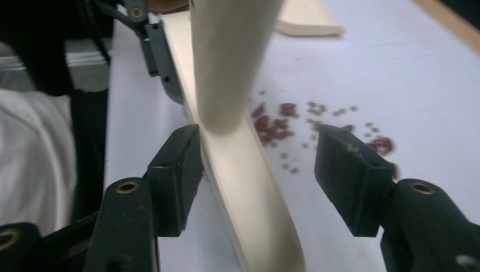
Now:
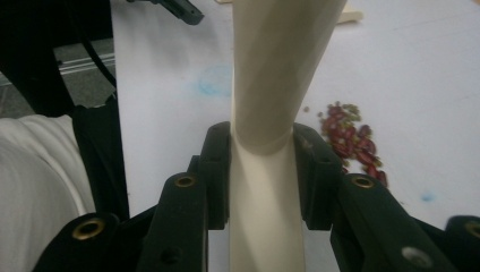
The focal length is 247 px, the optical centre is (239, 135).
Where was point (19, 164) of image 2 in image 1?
[14, 129]
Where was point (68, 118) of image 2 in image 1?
[67, 98]
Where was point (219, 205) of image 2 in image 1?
on the gripper
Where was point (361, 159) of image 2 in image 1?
hidden
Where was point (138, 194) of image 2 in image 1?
[117, 163]
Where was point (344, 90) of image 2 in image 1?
[319, 92]
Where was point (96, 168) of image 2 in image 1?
[84, 143]
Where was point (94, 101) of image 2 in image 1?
hidden
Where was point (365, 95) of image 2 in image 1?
[337, 98]
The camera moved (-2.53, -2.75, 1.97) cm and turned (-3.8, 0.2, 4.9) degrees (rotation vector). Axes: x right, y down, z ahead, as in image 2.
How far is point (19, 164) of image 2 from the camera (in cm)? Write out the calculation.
Match in image 1: (14, 129)
Lens distortion: small
Corrected for the turn = (14, 129) rotated by (3.8, -0.2, -4.9) degrees = (12, 132)
Shift in y = 132 - 164 = -32 px
Pixels from centre = 132 - 135 = -3 px
Depth = (focal length · move down - pixels from centre · move ahead) / shift = (247 · (-2.75) - (-3) · 1.97) / (-32) = (-679.25 - (-5.91)) / (-32) = -673.34 / (-32) = 21.0 cm
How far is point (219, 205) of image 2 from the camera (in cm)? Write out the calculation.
Match in image 1: it moves with the camera, so can't triangulate
Depth ≈ 8.0 cm
